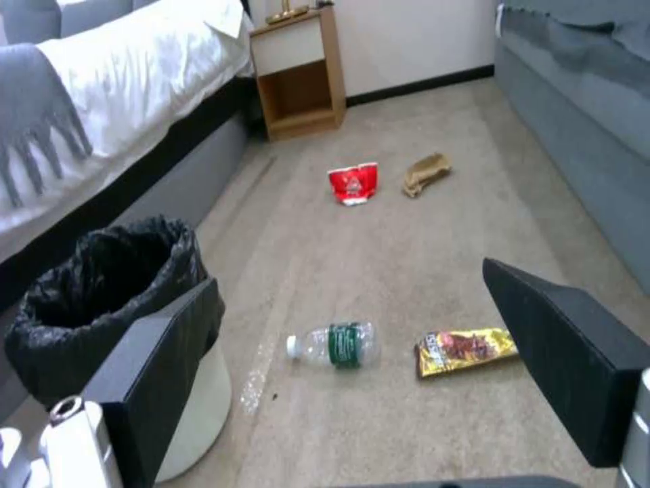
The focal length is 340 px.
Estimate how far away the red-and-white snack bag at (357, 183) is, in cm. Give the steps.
Real size ≈ 15.1 cm
Opposite edges: (332, 189), (377, 180)
Size in pixels = √((377 - 332)² + (189 - 180)²) = 46 px
Depth = focal length × real size / size in pixels = 340 × 15.1 / 46 = 111.6 cm
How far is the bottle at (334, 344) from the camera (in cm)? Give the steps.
Real size ≈ 18.2 cm
Opposite edges: (286, 344), (378, 344)
Size in pixels = 378 - 286 = 92 px
Depth = focal length × real size / size in pixels = 340 × 18.2 / 92 = 67.3 cm
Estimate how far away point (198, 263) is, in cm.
52.2
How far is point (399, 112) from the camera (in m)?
1.722
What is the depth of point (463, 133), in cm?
132.4
